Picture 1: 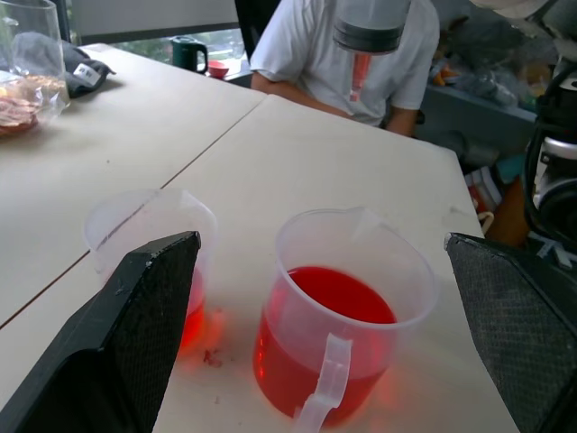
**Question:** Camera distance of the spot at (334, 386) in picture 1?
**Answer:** About 15.0 cm.

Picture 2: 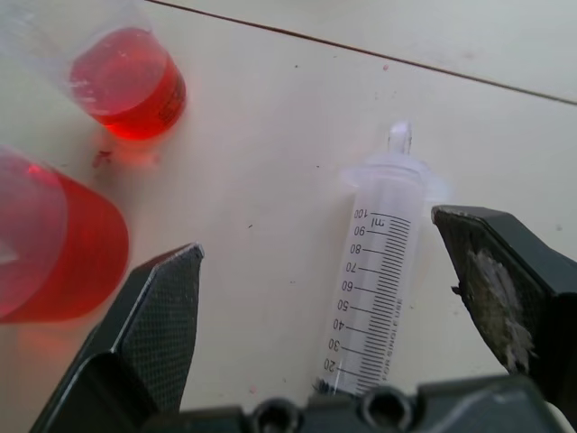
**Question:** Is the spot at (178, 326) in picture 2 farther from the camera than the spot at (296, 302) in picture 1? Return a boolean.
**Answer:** False

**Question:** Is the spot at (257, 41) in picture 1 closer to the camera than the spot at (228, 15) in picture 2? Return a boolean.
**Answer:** False

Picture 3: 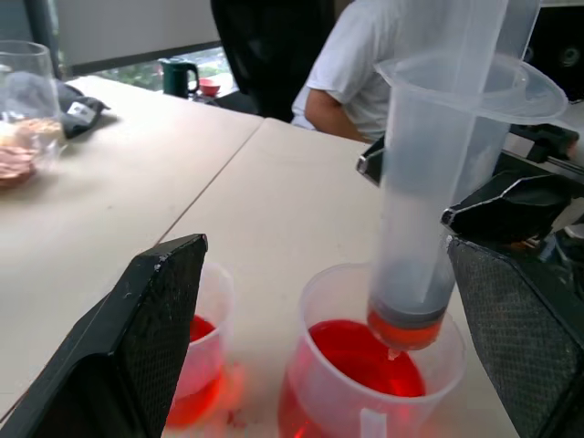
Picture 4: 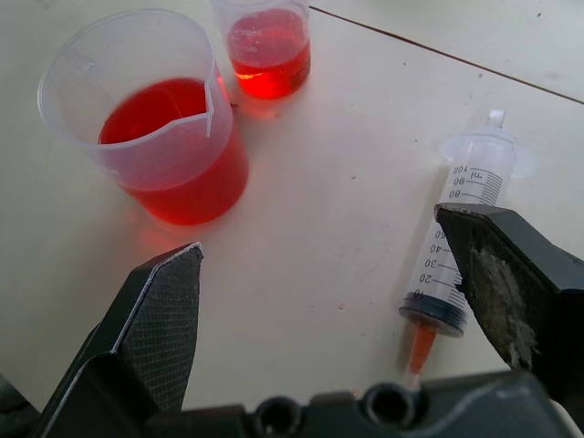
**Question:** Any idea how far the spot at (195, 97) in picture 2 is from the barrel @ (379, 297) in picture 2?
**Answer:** About 16.6 cm.

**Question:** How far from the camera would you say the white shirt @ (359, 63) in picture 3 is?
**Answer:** About 87.5 cm.

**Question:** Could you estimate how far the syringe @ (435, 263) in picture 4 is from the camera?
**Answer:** About 19.8 cm.

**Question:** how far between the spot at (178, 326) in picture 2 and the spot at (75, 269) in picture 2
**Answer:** About 11.4 cm.

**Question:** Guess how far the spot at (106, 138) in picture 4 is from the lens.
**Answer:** About 21.5 cm.

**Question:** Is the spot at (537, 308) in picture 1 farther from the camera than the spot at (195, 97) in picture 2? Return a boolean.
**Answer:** False

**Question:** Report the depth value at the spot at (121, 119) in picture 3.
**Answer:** About 57.2 cm.

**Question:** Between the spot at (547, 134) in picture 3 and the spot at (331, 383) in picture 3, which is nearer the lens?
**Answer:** The spot at (547, 134) in picture 3.

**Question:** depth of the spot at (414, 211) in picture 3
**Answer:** About 11.3 cm.

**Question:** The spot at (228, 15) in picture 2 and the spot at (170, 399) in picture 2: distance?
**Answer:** About 25.3 cm.

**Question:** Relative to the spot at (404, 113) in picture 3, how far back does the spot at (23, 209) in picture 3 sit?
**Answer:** About 25.5 cm.

